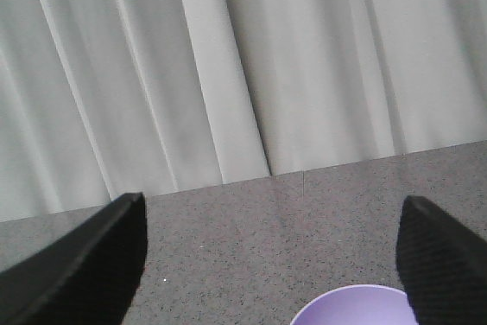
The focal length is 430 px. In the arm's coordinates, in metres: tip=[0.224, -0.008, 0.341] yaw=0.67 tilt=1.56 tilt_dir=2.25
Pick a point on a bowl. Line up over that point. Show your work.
Bowl: at (354, 311)
Going straight down, the gripper lands: below the picture
Gap right in the picture ≈ 0.017 m
Gap up in the picture ≈ 0.207 m
Picture right, in the arm's axes = (cos(yaw), sin(yaw)) = (cos(0.67), sin(0.67)) = (0.784, 0.621)
Picture up, in the arm's axes = (-sin(yaw), cos(yaw)) = (-0.621, 0.784)
Move = gap right * picture right + gap up * picture up = 0.017 * (0.784, 0.621) + 0.207 * (-0.621, 0.784) = (-0.115, 0.173) m
New position = tip + move = (0.224, -0.008) + (-0.115, 0.173) = (0.109, 0.165) m
Length of the move = sqrt((-0.115)^2 + 0.173^2) = 0.208 m
Lined up before the move (within 0.02 m)? 0.208 >= 0.02, so no
